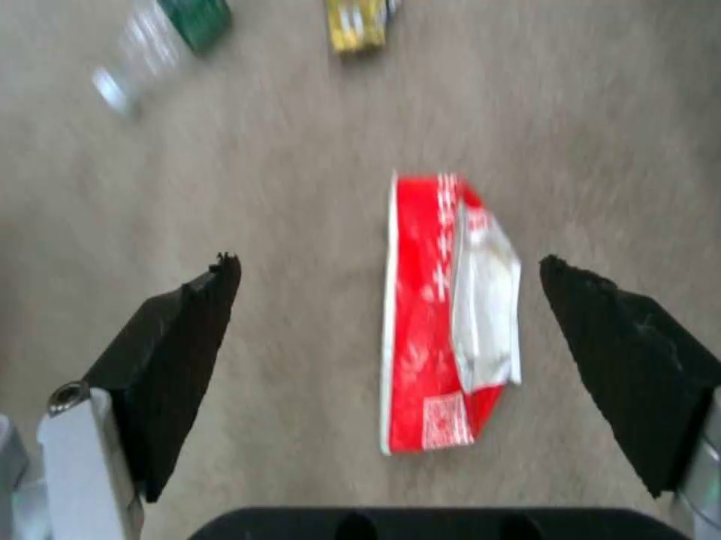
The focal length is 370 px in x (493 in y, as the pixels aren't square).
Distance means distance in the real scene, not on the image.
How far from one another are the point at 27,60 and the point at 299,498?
52.2cm

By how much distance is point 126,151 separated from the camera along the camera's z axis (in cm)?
38.6

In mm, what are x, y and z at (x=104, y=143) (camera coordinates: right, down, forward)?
(-279, -104, 394)

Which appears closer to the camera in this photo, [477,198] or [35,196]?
[477,198]

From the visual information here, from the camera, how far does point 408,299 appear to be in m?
0.262

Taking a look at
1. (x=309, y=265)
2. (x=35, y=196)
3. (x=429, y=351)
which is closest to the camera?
(x=429, y=351)

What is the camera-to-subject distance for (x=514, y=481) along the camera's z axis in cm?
24.8

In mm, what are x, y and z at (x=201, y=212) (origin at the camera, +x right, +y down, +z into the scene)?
(-153, -42, 348)

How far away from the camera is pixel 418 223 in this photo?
27.3cm

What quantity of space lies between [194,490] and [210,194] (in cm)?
19.7

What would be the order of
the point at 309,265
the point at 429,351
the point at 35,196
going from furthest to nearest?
1. the point at 35,196
2. the point at 309,265
3. the point at 429,351

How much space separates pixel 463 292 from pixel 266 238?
17.5cm

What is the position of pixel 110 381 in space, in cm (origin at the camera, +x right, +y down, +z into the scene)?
(-5.0, 1.7, 7.2)

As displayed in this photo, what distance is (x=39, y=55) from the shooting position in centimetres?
44.8

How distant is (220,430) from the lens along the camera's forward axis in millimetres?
296

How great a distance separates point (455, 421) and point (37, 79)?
0.556m

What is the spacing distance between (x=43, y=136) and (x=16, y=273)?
0.405ft

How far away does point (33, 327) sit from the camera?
356 millimetres

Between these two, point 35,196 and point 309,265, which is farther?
point 35,196

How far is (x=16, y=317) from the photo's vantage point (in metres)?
0.364

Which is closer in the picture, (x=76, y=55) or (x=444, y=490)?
(x=444, y=490)

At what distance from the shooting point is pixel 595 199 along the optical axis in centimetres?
28.0

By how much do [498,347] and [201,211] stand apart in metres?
0.278
